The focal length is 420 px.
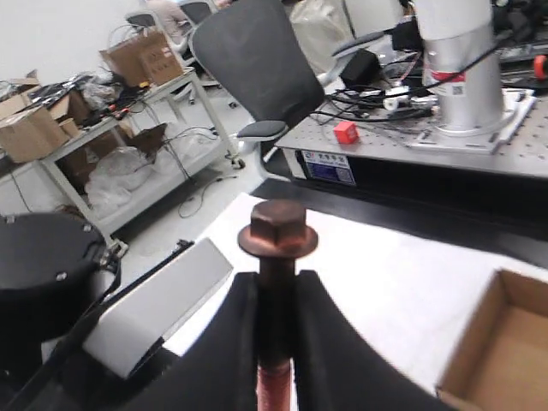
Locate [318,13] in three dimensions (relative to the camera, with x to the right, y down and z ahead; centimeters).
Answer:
(32.9, -139.4, 336.2)

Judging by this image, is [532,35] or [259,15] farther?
[259,15]

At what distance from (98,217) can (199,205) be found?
2.382ft

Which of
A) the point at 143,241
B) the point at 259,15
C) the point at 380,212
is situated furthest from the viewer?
the point at 143,241

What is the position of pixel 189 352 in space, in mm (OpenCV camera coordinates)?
(-17, 32, 83)

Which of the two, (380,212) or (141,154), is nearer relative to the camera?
(380,212)

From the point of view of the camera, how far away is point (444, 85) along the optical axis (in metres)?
0.641

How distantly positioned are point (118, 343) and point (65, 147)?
2.678 meters

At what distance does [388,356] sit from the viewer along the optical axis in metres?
0.476

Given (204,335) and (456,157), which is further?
(456,157)

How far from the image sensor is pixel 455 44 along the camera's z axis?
59.3 cm

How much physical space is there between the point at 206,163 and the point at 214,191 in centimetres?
36.0

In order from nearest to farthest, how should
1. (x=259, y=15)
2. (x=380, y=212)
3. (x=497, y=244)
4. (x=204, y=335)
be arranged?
(x=204, y=335)
(x=497, y=244)
(x=380, y=212)
(x=259, y=15)

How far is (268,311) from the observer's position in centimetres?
10.7

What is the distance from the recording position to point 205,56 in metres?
1.629

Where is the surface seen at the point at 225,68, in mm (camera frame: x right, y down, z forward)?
(-203, -470, 1660)

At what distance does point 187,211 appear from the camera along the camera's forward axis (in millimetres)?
2992

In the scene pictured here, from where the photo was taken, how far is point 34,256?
0.674ft

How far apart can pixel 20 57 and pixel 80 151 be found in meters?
1.196

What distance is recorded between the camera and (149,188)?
316.8 cm

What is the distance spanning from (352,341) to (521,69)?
83.8 cm

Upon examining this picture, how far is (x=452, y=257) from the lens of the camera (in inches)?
22.14

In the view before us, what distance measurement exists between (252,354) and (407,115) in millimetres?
744
